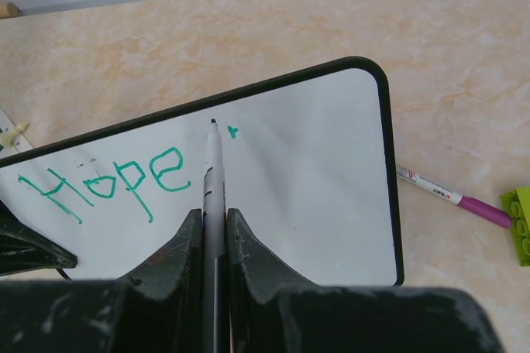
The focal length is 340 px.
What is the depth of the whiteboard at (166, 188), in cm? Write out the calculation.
Physical size ≈ 30.4 cm
Edge pixels: (3, 202), (393, 170)
Size in pixels = √((393 − 3)² + (202 − 170)²) = 391 px
Depth = focal length × physical size / size in pixels = 340 × 30.4 / 391 = 26.4 cm
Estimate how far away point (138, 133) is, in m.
0.231
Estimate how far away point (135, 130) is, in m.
0.230
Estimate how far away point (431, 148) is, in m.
0.335
